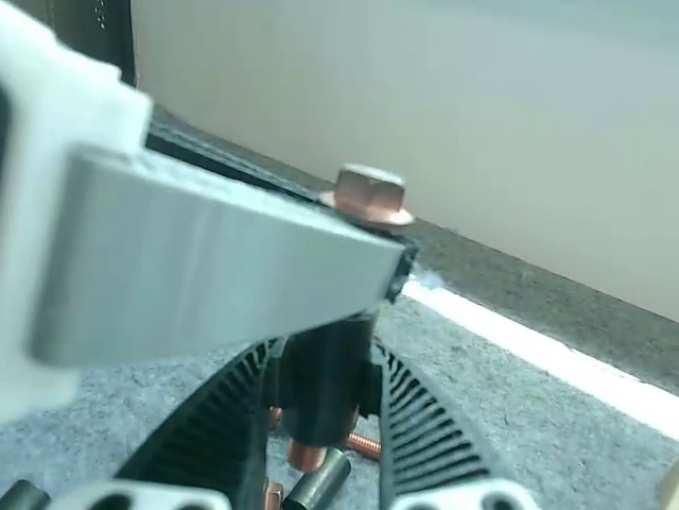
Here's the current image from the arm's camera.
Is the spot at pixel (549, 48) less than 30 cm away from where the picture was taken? Nope.
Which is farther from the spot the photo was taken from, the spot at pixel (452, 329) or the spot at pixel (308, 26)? spot at pixel (308, 26)
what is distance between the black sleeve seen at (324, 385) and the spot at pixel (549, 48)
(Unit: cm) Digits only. 39.5
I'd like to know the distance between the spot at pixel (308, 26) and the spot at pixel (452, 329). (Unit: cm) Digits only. 36.9
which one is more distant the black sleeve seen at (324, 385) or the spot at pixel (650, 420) spot at pixel (650, 420)
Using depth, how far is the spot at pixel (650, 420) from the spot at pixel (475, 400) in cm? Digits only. 11.8
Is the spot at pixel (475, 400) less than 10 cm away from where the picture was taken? Nope.
